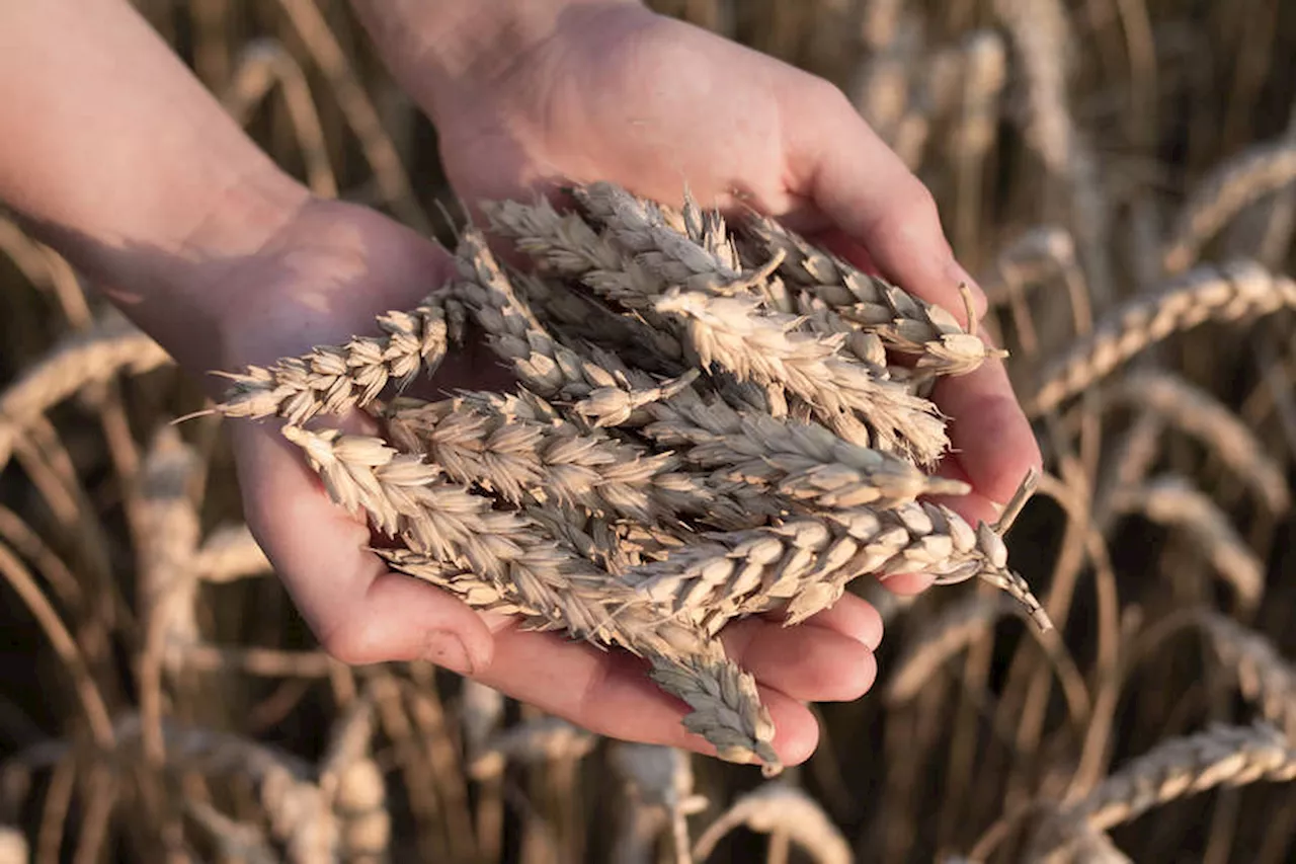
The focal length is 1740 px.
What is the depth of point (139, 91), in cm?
56.0
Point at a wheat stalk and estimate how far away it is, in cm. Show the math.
Pixel: (824, 560)
Edges: (626, 580), (1003, 545)
Apparent size = √((1003 - 626)² + (580 - 545)²) = 379 px
Real size ≈ 8.9 cm
Distance = focal length · real size / apparent size = 1740 · 8.9 / 379 = 40.9 cm
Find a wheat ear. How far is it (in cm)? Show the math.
Pixel: (533, 577)
Edges: (284, 429), (770, 725)
Apparent size = √((770 - 284)² + (725 - 429)²) = 569 px
Real size ≈ 14.5 cm
Distance = focal length · real size / apparent size = 1740 · 14.5 / 569 = 44.3 cm
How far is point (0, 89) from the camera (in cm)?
53.7
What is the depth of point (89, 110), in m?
0.55
